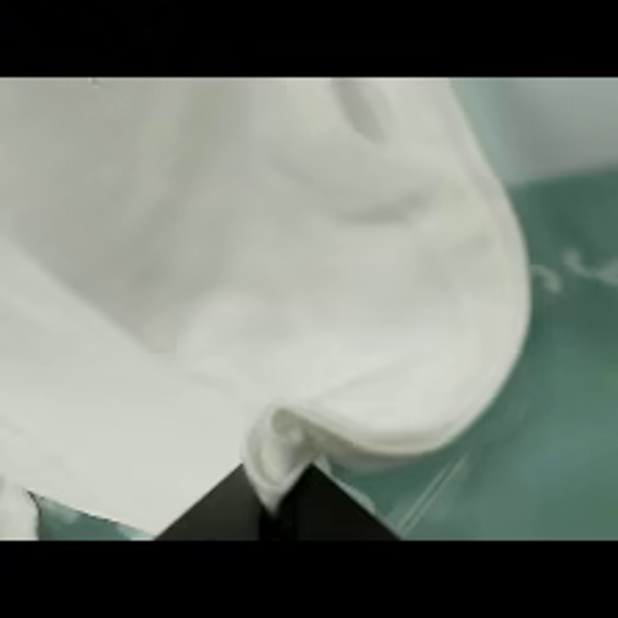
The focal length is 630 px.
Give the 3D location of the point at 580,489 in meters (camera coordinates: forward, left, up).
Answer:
(0.181, -0.089, -0.042)

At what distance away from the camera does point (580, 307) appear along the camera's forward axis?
15.9 cm

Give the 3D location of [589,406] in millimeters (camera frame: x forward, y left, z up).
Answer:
(169, -85, -17)

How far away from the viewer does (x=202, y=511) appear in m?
0.141

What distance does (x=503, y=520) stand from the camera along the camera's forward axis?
0.202 meters

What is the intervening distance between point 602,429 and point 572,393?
0.012 metres

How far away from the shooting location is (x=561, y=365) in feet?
0.554

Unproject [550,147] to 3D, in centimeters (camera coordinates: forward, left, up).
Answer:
(14.5, -6.5, 4.5)

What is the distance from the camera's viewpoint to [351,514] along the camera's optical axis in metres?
0.142

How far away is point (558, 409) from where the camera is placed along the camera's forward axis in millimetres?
175

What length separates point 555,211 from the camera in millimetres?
151

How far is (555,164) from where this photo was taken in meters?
0.146

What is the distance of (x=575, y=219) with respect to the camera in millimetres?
150
